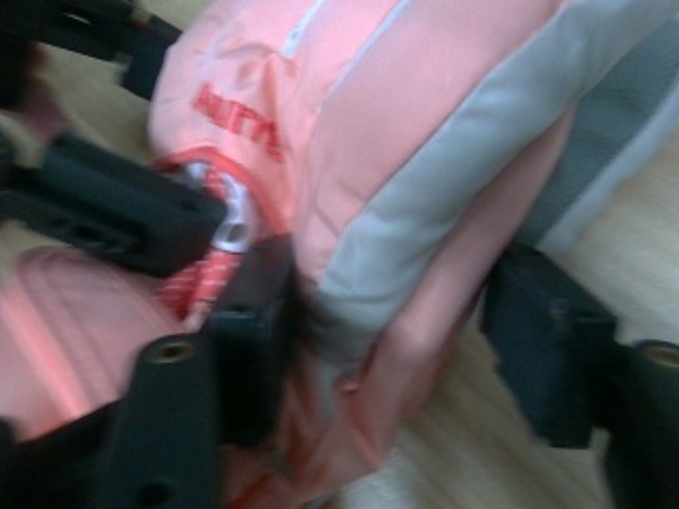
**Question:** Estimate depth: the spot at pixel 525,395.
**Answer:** roughly 8 cm

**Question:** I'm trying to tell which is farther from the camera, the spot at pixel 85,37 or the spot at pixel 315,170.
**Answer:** the spot at pixel 85,37

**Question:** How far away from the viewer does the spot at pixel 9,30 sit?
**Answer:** roughly 13 cm

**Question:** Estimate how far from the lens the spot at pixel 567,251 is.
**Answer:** roughly 13 cm

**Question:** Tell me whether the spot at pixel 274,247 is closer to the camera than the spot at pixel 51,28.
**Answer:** yes

